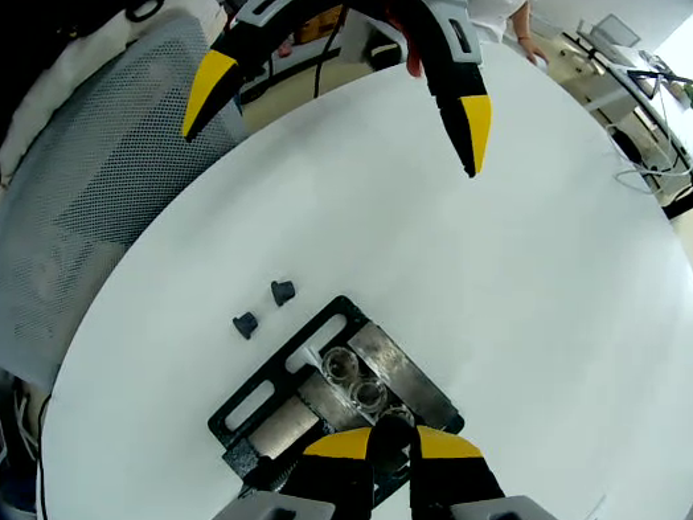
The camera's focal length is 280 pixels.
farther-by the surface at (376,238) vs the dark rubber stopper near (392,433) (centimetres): 10.9
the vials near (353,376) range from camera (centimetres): 14.4
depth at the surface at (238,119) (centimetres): 25.2
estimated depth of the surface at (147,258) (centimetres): 22.0
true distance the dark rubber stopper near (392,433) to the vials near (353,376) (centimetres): 4.1
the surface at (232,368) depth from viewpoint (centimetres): 19.1
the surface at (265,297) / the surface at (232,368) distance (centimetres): 6.1
